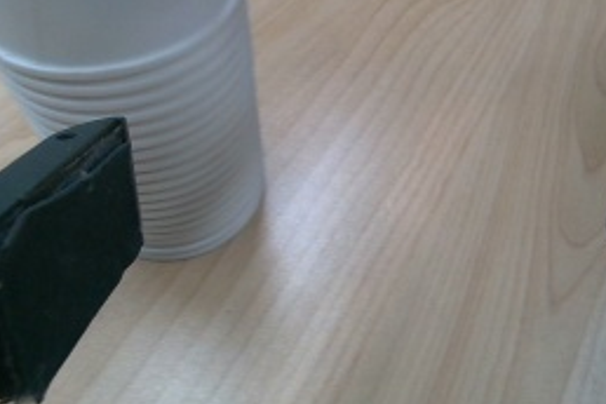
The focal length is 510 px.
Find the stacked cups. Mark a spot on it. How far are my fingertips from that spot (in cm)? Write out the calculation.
Where the fingertips would meet: pixel (386, 179), depth ≈ 11.4 cm
Stacked cups: pixel (137, 99), depth ≈ 13.0 cm
Forward = object depth - fingertip depth = 13.0 - 11.4 = 1.6 cm
Right of the fingertips ≈ -6.2 cm
Down from the fingertips ≈ -1.9 cm
Straight-line distance = √(forward² + right² + down²) = √(1.6² + (-6.2)² + (-1.9)²) = 6.7 cm
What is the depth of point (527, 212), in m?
0.22
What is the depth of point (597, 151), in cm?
24.2
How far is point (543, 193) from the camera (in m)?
0.23
